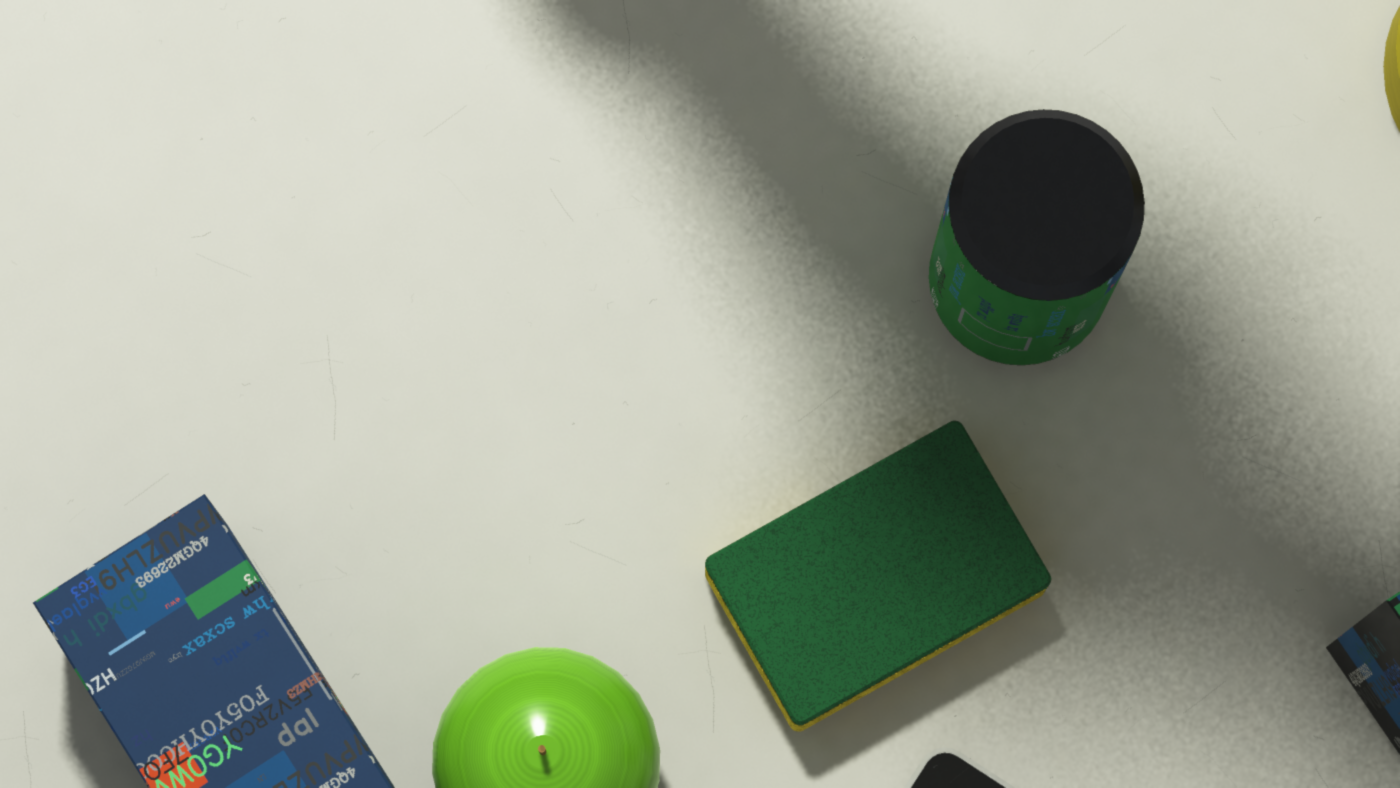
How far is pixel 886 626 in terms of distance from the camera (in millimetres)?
1402

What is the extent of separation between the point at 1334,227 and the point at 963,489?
17.5cm

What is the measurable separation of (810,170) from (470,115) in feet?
0.416

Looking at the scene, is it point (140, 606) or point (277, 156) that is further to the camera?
point (277, 156)

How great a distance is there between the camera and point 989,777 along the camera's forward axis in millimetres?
1413

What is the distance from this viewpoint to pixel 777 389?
4.747 ft

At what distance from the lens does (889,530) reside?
4.622 ft

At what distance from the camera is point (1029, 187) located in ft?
4.383

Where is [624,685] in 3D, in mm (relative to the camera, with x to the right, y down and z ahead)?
(-26, 101, 1375)

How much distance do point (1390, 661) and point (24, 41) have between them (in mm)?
546

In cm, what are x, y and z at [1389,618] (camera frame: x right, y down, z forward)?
(22.8, 7.4, 131.6)

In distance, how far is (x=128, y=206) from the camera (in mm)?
1459

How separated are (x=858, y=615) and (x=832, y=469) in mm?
64

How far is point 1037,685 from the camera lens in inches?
56.19

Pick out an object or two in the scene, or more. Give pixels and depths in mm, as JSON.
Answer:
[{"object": "sponge", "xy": [876, 575], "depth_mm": 1406}]

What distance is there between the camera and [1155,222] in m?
1.459

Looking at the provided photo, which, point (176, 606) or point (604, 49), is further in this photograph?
point (604, 49)
